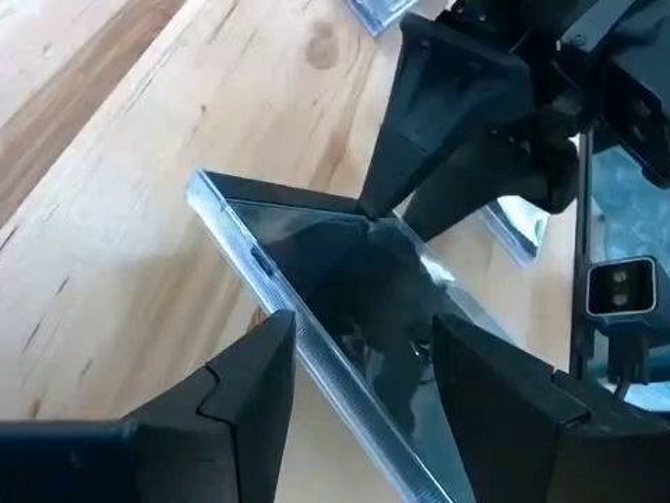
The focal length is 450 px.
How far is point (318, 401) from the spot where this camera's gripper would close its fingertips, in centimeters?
9.7

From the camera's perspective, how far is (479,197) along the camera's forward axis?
20.1 centimetres

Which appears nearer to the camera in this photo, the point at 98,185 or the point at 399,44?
the point at 98,185

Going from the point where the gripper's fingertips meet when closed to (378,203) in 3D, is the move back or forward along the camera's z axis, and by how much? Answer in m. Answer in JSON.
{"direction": "forward", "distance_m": 0.061}

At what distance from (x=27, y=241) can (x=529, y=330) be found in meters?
0.287

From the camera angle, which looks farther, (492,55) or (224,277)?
(224,277)

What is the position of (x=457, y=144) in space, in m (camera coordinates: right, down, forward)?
(0.043, -0.038, 0.161)

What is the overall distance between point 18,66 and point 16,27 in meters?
0.015

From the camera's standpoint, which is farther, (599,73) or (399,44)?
(399,44)

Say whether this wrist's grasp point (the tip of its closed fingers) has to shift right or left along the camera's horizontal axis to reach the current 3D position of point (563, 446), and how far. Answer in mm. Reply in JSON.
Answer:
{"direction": "right", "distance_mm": 20}

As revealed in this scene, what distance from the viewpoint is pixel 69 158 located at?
15.8 cm

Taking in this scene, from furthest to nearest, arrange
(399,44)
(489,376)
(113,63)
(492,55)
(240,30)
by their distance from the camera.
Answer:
(399,44)
(240,30)
(113,63)
(492,55)
(489,376)

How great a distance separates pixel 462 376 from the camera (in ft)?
0.288

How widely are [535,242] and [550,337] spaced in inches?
2.74

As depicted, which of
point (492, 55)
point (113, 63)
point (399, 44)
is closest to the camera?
point (492, 55)

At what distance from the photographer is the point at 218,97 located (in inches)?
7.97

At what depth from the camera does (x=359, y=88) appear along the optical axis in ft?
0.859

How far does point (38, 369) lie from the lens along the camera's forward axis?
13.7 centimetres

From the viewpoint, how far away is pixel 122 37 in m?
0.182

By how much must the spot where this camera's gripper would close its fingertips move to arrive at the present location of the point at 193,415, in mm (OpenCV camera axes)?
(-28, 1, -51)

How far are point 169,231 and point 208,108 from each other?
0.061 m

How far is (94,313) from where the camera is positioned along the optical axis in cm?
15.1

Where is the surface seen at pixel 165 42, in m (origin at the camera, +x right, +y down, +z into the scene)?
(-0.073, -0.089, 0.193)

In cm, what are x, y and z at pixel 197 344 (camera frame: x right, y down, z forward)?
(-5.2, 3.5, 16.9)

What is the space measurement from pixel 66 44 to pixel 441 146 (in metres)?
0.144

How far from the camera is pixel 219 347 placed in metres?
0.174

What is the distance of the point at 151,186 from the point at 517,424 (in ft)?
0.502
